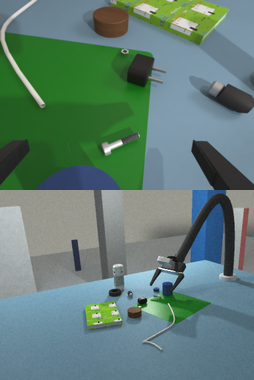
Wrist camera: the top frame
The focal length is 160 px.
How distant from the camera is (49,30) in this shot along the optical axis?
26.9 cm

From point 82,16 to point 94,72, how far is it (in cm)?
15.3

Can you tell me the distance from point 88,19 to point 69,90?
0.166m

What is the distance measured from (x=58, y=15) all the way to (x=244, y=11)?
0.386 metres

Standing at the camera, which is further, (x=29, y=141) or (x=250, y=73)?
(x=250, y=73)

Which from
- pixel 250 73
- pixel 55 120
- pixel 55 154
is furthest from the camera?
pixel 250 73

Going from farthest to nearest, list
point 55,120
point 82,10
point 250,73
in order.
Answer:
point 82,10 → point 250,73 → point 55,120

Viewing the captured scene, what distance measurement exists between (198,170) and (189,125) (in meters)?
0.045

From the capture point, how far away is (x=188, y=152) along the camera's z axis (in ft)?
0.502

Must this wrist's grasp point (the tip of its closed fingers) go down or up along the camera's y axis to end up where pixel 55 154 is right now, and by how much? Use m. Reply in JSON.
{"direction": "down", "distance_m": 0.019}

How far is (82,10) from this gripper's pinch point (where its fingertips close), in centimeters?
29.7

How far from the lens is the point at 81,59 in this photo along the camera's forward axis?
0.227m

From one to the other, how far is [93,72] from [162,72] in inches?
3.44

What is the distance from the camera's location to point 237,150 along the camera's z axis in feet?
0.514

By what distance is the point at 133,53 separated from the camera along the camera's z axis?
241 millimetres

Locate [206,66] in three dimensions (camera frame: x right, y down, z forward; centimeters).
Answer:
(11.2, -4.0, 23.2)

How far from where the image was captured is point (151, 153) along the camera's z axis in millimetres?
150

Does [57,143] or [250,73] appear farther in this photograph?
[250,73]

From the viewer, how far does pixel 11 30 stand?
261mm

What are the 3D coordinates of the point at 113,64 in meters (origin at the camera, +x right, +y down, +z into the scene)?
(-0.019, -0.041, 0.223)

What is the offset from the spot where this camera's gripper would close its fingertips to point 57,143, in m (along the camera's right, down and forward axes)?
(-0.053, 0.011, 0.043)

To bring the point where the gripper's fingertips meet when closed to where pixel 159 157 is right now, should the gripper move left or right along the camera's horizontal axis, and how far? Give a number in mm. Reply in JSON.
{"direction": "right", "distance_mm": 40}

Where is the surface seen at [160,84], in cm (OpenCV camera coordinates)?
(4.1, -1.3, 20.5)

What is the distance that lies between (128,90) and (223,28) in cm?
23.8

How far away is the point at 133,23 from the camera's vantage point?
29.6 cm

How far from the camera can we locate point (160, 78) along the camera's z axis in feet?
0.695

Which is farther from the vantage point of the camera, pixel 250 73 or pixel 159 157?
pixel 250 73
